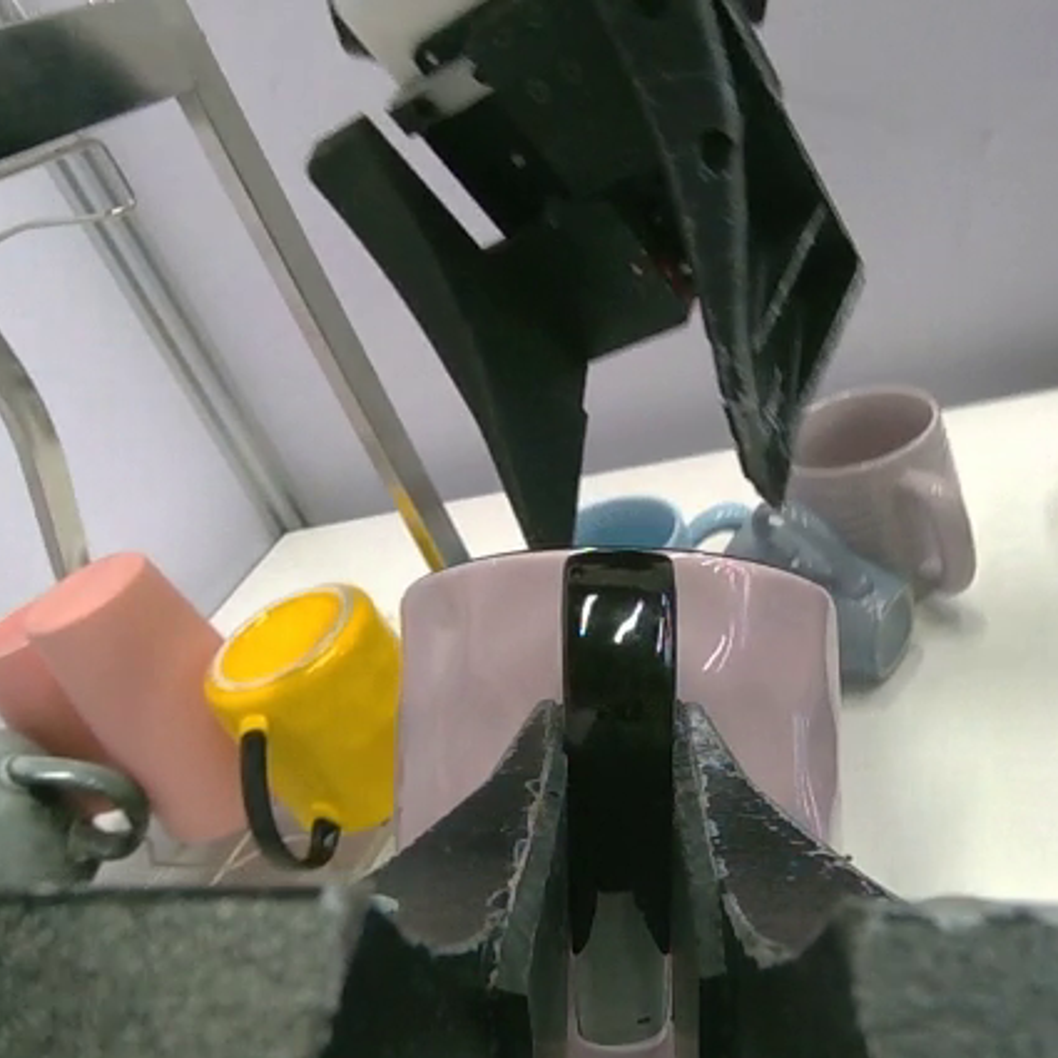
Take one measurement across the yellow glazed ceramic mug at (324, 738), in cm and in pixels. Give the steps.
Actual size ≈ 10.9 cm
Edge pixels: (280, 604), (356, 831)
Size in pixels = sqrt((356 - 280)^2 + (831 - 604)^2) = 239 px
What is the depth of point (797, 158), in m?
0.237
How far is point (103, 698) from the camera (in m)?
0.437
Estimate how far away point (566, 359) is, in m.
0.295
